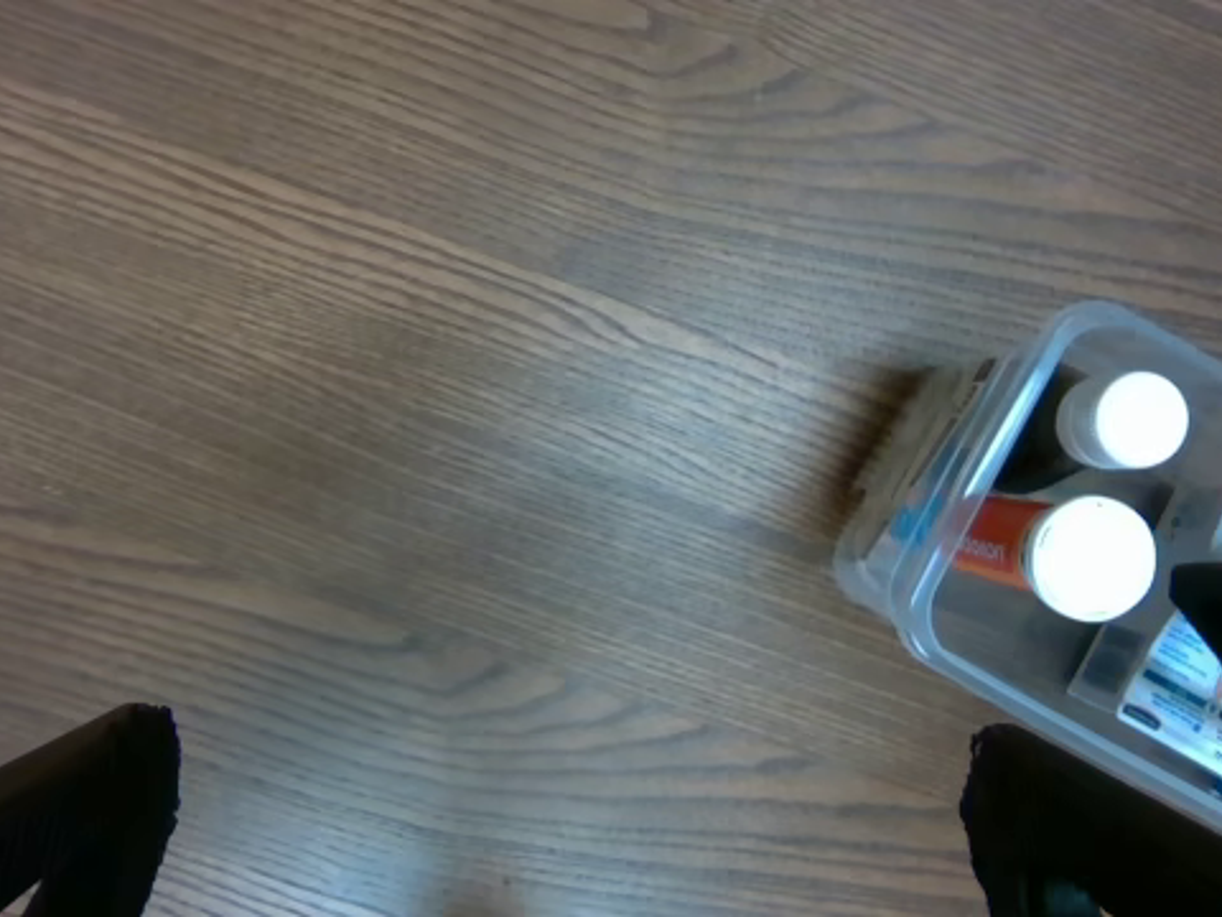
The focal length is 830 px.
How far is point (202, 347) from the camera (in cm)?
34.3
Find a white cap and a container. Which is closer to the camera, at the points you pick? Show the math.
White cap: pixel (1088, 551), depth ≈ 22.2 cm
Container: pixel (1055, 666), depth ≈ 36.9 cm
Depths: 22.2 < 36.9
Closer: white cap
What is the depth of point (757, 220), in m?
0.36
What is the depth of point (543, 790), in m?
0.36
